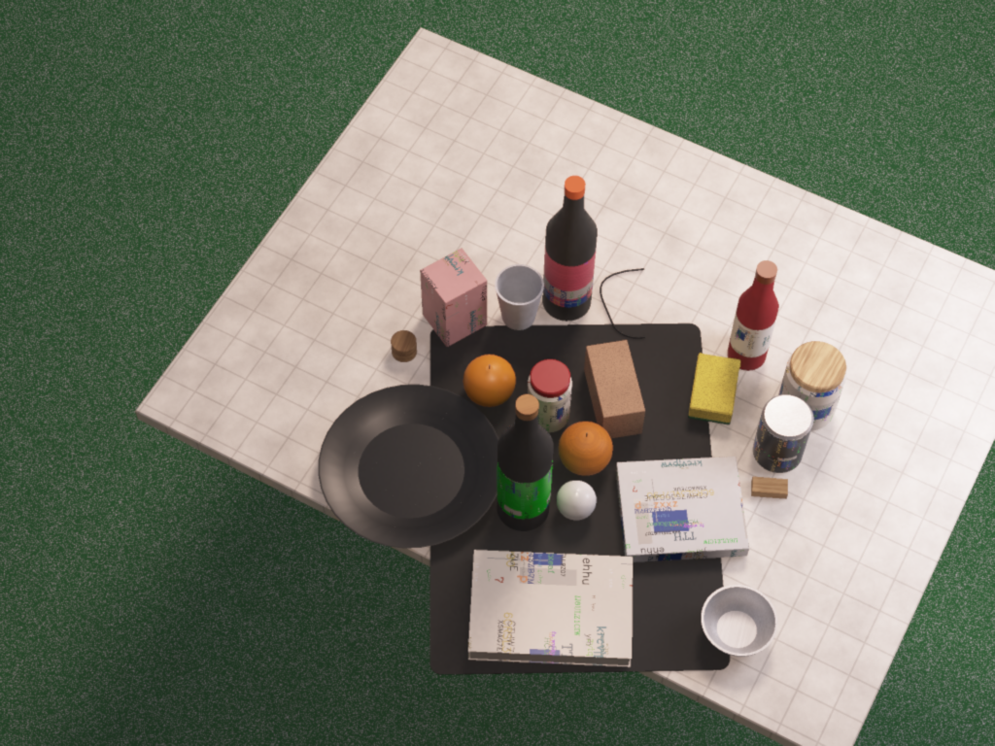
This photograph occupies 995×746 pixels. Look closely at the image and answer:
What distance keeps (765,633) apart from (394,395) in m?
0.644

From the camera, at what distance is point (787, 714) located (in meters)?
2.459

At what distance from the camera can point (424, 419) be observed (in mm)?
2680

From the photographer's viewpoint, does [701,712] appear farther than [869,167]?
No

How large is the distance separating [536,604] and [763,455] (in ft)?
1.327

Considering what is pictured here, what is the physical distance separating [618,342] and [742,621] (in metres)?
0.451

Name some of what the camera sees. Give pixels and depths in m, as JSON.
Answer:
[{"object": "box", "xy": [454, 296], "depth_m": 2.651}, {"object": "cylinder", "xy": [403, 346], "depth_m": 2.717}]

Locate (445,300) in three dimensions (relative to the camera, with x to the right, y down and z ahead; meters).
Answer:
(-0.076, -0.106, 2.647)

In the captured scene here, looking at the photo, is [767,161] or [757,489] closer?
[757,489]

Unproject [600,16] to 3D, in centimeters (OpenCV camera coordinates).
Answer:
(23.4, -80.4, 408.3)

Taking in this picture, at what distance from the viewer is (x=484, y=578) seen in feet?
8.277

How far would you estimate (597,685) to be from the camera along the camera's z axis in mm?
3272

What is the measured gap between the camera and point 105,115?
154.82 inches

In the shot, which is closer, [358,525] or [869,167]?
[358,525]

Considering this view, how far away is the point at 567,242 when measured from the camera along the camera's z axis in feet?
8.563

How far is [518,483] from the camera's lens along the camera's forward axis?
2.468 m

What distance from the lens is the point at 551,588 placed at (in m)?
2.516

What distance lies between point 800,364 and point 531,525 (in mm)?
449
